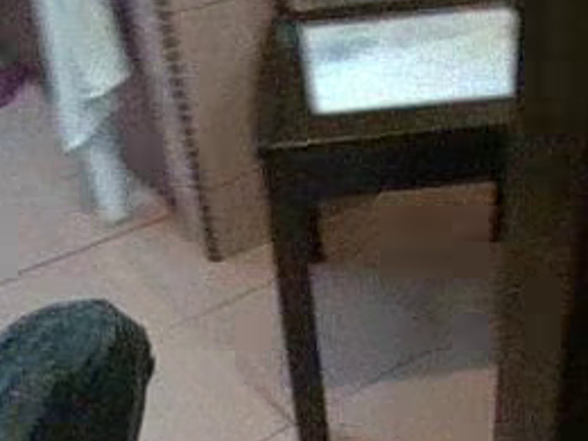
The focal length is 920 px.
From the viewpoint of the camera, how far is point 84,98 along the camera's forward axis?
1.380m

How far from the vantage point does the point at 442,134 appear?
2.829 ft

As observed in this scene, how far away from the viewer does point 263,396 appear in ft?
3.778

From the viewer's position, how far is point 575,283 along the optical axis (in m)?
0.552

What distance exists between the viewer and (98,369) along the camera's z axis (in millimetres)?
88

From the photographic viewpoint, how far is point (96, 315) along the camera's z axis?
94mm

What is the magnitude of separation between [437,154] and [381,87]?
111mm

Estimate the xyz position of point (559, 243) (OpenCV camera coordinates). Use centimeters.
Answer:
(16.1, 1.3, 54.1)

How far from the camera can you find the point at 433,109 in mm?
893

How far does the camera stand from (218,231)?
1373mm

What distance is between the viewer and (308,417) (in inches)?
40.82

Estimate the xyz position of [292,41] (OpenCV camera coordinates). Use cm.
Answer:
(0.2, -20.0, 105.8)

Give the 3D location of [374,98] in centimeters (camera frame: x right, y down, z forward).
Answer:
(8.2, -12.1, 92.6)
